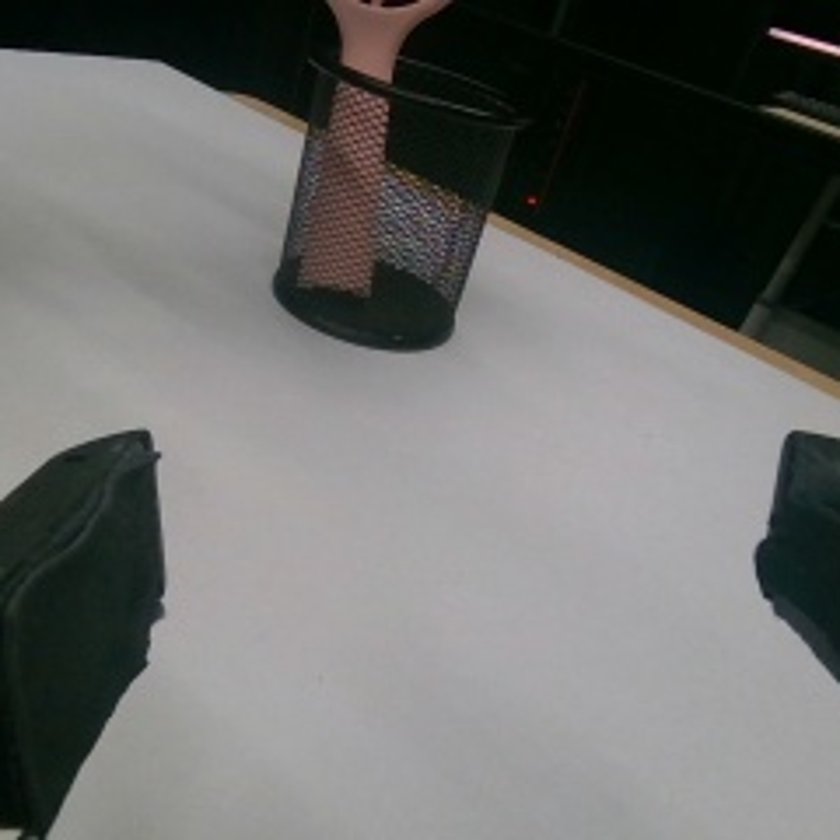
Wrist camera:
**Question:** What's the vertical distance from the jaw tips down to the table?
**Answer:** 79 mm

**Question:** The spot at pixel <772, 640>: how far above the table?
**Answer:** 0 mm

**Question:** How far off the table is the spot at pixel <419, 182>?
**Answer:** 70 mm

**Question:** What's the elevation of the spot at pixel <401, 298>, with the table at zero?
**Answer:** 24 mm

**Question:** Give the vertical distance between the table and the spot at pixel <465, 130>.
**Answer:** 92 mm

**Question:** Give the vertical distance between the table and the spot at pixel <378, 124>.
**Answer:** 86 mm

